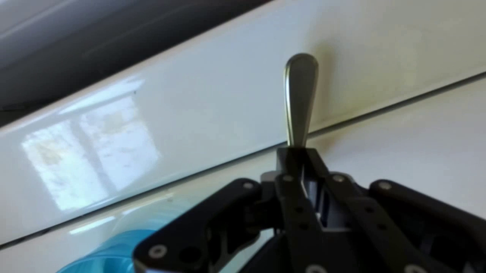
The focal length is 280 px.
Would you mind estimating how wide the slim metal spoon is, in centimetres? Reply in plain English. Edge to edge, the slim metal spoon spans 1.6 centimeters.
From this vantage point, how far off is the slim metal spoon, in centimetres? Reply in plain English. From the lens, the slim metal spoon is about 15.8 centimeters away.
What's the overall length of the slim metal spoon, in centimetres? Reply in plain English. Physically, the slim metal spoon is about 5.4 centimeters in length.
